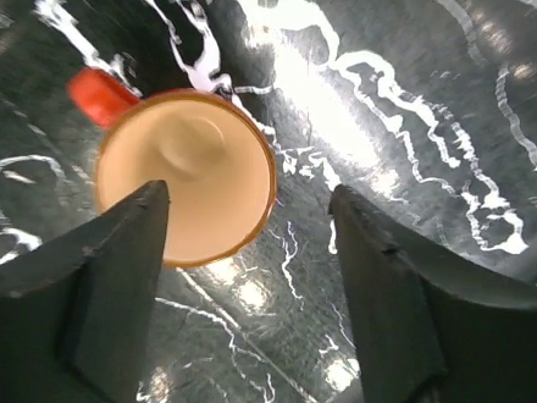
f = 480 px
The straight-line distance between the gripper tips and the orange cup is 3.3 cm.
